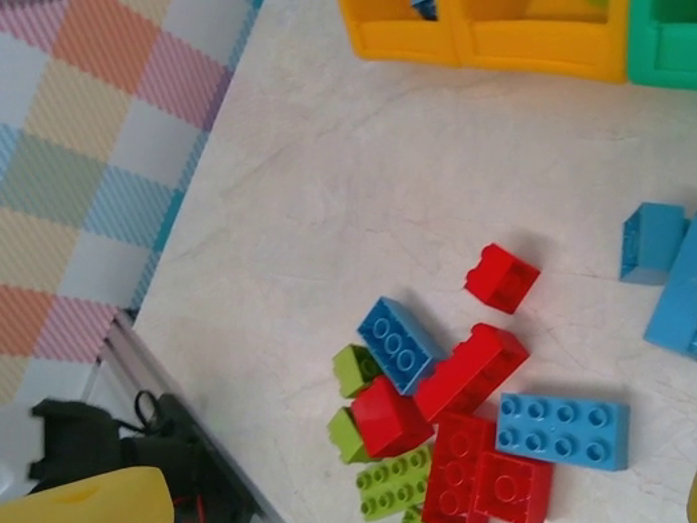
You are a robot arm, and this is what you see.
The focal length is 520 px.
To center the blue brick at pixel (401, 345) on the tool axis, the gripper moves 0.014 m left and 0.104 m down.
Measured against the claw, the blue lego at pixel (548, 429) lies right.
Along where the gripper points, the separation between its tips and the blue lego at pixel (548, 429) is 0.138 m.
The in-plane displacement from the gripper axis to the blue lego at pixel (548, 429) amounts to 0.063 m right and 0.104 m down.
